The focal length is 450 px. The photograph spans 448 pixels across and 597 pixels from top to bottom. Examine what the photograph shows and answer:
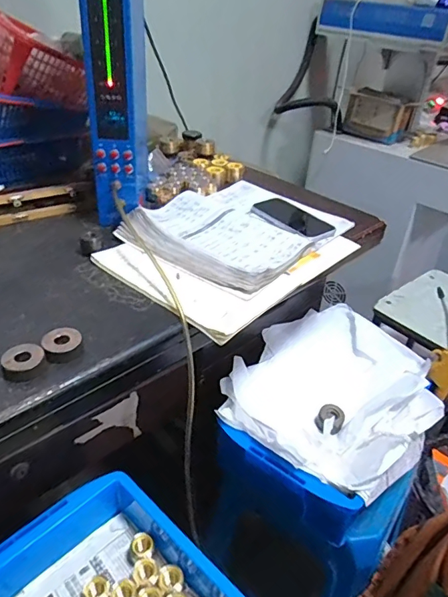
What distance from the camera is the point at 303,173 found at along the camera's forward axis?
4.907 ft

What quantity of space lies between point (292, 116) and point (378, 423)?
3.474ft

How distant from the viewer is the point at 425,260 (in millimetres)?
1419

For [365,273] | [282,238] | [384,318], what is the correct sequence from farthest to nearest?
[365,273]
[384,318]
[282,238]

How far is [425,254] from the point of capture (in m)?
1.417

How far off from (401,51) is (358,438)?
111.7 cm

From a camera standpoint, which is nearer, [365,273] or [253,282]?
[253,282]

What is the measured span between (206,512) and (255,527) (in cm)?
9.6

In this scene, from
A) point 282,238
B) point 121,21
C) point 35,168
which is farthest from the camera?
point 35,168

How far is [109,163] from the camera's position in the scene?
2.232ft

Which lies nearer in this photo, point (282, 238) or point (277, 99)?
point (282, 238)

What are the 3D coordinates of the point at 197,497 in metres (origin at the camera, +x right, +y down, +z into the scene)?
(-0.051, 0.386, 0.878)

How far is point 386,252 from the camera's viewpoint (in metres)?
1.472

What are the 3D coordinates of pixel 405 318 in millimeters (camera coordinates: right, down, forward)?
(450, 49, 1106)

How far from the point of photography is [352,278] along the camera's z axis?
157.4 centimetres

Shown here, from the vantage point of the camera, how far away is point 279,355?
784 mm

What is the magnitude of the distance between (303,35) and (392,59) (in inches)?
10.86

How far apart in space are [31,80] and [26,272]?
367 millimetres

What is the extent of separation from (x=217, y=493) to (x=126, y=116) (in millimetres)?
684

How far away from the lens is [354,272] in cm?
156.0

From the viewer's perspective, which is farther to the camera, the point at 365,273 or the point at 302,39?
the point at 365,273

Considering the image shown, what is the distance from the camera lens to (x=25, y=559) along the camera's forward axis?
0.534m

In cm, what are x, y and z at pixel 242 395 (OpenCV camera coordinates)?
(2.7, 14.4, 66.7)
